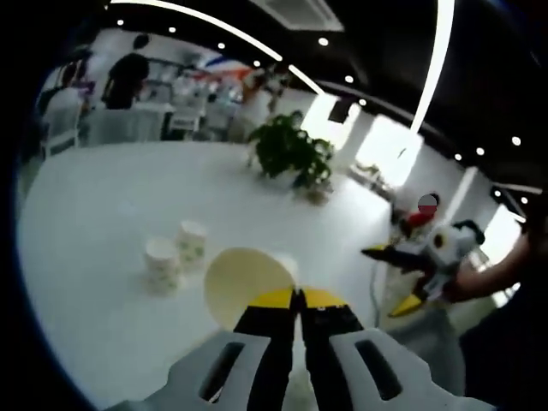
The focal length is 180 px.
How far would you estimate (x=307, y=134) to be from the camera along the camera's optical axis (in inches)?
28.95

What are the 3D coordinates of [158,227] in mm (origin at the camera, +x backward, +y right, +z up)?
(-324, -299, -37)

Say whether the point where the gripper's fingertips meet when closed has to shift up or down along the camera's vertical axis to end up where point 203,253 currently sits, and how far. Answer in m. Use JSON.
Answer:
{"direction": "down", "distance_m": 0.024}

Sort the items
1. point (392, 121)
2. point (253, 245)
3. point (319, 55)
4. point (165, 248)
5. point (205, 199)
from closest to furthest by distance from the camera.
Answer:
point (165, 248) < point (253, 245) < point (205, 199) < point (319, 55) < point (392, 121)

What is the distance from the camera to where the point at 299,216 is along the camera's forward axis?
65.4cm

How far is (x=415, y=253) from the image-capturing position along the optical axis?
10.73 inches

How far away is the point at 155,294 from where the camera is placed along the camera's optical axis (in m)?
0.206

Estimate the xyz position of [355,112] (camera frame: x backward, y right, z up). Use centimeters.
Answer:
(-448.9, 178.3, 281.9)

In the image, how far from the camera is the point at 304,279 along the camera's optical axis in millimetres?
392

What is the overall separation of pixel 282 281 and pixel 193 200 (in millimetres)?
456

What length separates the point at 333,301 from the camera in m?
0.088

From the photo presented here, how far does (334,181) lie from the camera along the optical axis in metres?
1.415

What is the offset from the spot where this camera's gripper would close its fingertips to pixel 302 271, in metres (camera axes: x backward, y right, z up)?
(-0.287, 0.024, -0.092)

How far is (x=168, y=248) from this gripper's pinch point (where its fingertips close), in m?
0.200

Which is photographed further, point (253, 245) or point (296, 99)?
point (296, 99)

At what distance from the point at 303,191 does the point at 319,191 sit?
76mm

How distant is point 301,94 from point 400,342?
6.256 meters

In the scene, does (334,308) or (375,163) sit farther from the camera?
(375,163)

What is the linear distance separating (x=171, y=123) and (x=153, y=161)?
2.154 meters

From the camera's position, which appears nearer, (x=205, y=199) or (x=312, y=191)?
(x=205, y=199)

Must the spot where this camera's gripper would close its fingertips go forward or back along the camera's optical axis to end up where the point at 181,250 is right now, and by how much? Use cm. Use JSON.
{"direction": "forward", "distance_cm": 13.3}

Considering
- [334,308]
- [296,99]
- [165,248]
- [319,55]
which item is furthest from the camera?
[296,99]

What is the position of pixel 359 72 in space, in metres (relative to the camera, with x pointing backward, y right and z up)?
(-2.924, 1.418, 2.997)

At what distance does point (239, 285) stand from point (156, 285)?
0.702ft

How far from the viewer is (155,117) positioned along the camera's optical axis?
0.673 metres

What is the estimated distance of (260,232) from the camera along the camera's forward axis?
0.478 m

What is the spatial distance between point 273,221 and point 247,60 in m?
5.780
